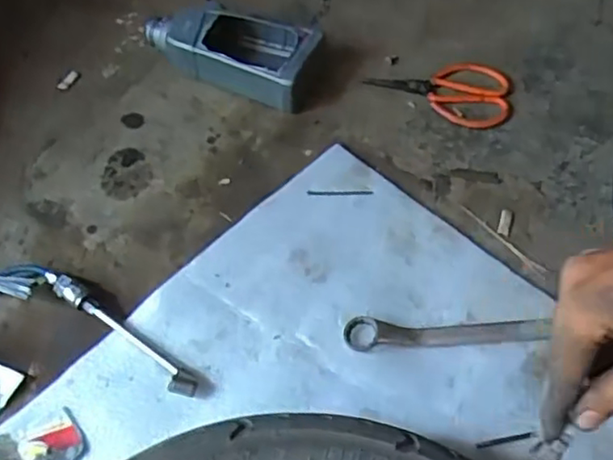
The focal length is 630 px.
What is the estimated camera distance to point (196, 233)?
68.2 cm

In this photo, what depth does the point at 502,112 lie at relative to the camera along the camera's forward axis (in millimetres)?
774

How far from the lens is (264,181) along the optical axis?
71.6 cm

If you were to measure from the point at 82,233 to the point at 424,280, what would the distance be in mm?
365

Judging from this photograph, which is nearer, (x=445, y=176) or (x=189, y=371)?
(x=189, y=371)

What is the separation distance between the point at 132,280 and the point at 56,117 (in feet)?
0.821

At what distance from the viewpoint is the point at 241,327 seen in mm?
617

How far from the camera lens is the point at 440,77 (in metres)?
0.796

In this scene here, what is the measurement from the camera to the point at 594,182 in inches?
28.10

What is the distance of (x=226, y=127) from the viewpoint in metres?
0.766

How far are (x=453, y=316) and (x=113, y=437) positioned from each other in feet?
1.108

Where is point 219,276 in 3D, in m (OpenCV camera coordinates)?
(-0.088, 0.047, 0.640)

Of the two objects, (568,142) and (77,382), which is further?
(568,142)

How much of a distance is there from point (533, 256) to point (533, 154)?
132mm

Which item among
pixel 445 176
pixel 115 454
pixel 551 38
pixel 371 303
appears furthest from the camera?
pixel 551 38

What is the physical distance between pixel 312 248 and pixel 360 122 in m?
0.196

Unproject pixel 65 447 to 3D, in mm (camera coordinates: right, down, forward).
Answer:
(-210, 190, 555)

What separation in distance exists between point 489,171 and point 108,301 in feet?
1.445

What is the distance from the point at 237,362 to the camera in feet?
1.965

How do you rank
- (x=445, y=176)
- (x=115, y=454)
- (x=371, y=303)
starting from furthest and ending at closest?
(x=445, y=176) → (x=371, y=303) → (x=115, y=454)

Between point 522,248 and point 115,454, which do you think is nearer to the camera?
point 115,454

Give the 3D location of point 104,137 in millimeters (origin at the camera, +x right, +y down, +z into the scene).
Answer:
(-239, -109, 743)

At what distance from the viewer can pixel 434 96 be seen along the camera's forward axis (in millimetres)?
783
